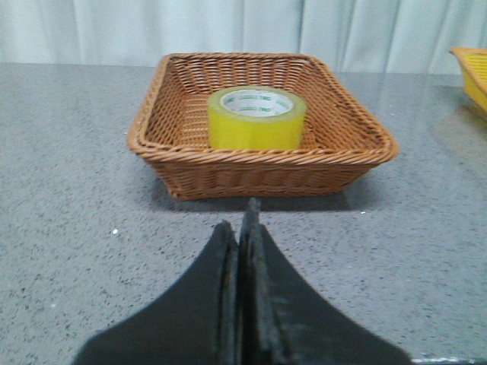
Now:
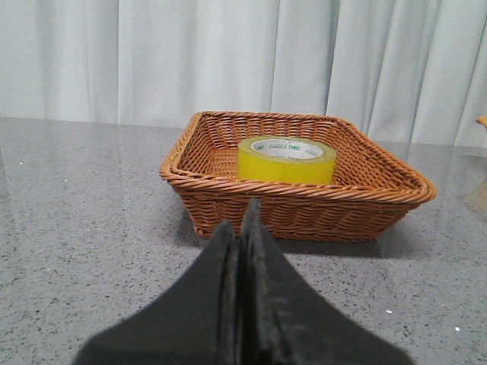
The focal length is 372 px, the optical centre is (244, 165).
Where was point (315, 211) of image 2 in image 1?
[283, 174]
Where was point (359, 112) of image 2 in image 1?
[335, 40]
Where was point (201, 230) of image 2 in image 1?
[175, 193]
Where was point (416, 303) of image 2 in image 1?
[374, 256]
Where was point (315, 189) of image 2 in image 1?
[282, 156]
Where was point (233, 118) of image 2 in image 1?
[203, 59]
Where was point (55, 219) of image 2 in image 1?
[28, 187]
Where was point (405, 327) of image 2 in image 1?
[362, 281]
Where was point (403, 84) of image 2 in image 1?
[380, 11]
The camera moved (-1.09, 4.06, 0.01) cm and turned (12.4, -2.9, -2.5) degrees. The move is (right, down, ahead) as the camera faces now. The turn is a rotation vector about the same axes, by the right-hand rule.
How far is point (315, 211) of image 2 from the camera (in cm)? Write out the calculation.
In image 1: (283, 174)
Lens distortion: small
With the camera's turn undone = (283, 174) rotated by (-12.4, 2.9, 2.5) degrees = (301, 259)
Parallax in y = 259 - 211 = 48 px
Pixels from centre = 259 - 165 = 94 px
Depth = (focal length × move down - pixels from centre × move ahead) / parallax = (372 × 4.06 - 94 × 0.01) / 48 = (1510.32 - 0.94) / 48 = 1509.38 / 48 = 31.4 cm
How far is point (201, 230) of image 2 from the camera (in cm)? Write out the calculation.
In image 1: (175, 193)
Lens distortion: small
With the camera's turn undone = (175, 193) rotated by (-12.4, 2.9, 2.5) degrees = (189, 273)
Parallax in y = 273 - 230 = 43 px
Pixels from centre = 273 - 165 = 108 px
Depth = (focal length × move down - pixels from centre × move ahead) / parallax = (372 × 4.06 - 108 × 0.01) / 43 = (1510.32 - 1.08) / 43 = 1509.24 / 43 = 35.1 cm
